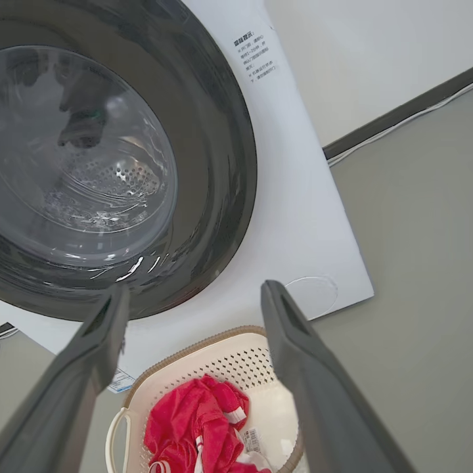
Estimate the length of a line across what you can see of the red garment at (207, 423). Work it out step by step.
Actual size ≈ 15.5 cm
Edges: (147, 423), (244, 423)
Apparent size = 244 - 147 = 97 px
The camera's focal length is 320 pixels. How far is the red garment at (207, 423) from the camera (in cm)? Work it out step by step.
Depth = focal length · actual size / apparent size = 320 · 15.5 / 97 = 51.1 cm
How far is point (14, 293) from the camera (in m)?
0.499
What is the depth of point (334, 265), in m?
0.495
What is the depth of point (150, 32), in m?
0.291
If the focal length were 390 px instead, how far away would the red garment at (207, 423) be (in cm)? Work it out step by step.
Depth = focal length · actual size / apparent size = 390 · 15.5 / 97 = 62.3 cm
